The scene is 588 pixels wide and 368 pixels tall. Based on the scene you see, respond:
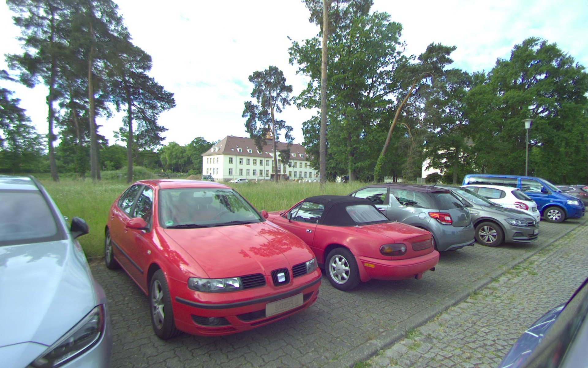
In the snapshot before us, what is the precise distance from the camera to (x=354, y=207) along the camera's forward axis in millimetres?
4836

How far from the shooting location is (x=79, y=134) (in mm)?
42008

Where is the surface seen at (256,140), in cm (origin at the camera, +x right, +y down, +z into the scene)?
(-619, -699, 5593)

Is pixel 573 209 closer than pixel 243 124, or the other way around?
pixel 573 209

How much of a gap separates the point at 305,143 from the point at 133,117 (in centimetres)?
4100

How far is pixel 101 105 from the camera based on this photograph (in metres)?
42.5

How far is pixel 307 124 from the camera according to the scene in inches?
2998

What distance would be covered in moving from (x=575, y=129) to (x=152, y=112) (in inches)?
2609

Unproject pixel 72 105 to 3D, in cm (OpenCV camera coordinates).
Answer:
(-2769, -919, 3868)

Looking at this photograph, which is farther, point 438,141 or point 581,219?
point 438,141

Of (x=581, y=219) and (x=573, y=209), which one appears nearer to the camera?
(x=573, y=209)

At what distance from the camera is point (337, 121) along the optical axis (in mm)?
46110

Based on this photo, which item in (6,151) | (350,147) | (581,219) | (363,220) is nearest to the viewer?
(363,220)

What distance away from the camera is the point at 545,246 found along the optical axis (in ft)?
24.9

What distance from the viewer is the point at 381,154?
144 ft

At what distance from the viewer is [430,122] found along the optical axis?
42354 millimetres

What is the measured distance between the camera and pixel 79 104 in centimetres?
4587

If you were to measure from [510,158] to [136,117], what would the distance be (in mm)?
61776

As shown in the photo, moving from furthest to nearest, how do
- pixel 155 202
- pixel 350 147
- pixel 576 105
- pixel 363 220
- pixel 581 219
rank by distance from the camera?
1. pixel 576 105
2. pixel 350 147
3. pixel 581 219
4. pixel 363 220
5. pixel 155 202

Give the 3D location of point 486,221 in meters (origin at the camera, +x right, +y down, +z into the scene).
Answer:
(5.04, 1.02, 7.81)

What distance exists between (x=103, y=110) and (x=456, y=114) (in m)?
56.0

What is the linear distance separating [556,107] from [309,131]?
47.6 meters

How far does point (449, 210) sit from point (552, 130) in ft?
191
